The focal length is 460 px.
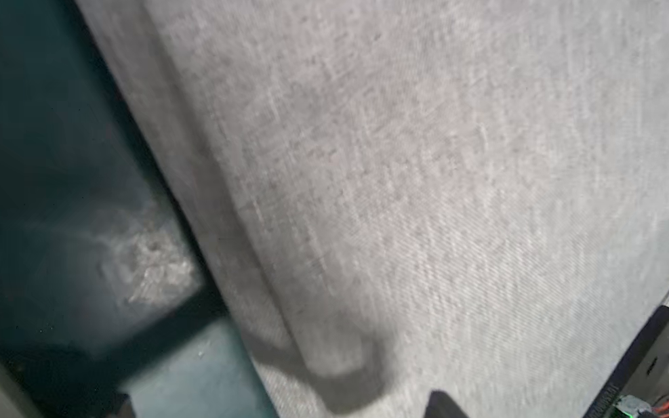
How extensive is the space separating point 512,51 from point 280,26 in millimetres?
54

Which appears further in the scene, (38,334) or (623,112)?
(623,112)

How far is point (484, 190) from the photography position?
0.107 meters

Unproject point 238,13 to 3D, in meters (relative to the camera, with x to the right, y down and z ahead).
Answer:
(-0.014, -0.027, 0.064)

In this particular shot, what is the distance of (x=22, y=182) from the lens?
0.073 m

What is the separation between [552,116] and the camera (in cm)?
11.5

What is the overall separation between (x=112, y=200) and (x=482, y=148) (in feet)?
0.251

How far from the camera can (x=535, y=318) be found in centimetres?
14.4

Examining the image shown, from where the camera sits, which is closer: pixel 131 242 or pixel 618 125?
pixel 131 242

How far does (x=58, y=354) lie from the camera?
84 millimetres

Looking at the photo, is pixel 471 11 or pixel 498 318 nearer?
pixel 471 11

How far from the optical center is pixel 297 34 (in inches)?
2.73

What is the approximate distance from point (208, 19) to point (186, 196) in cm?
3.4

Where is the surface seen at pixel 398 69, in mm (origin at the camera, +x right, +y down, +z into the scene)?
(11, -23, 81)

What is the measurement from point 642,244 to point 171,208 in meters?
0.186

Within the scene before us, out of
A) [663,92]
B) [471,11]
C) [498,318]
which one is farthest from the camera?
[663,92]

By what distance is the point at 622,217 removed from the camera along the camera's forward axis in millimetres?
168

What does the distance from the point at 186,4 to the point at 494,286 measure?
9.9cm

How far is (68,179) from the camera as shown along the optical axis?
7.7 centimetres

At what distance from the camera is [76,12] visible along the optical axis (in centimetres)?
6.8

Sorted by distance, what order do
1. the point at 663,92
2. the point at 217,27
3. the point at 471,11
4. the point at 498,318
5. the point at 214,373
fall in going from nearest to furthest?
the point at 217,27
the point at 471,11
the point at 214,373
the point at 498,318
the point at 663,92

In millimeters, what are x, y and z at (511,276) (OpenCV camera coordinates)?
(45, 16, 128)

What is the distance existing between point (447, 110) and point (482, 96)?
10 millimetres
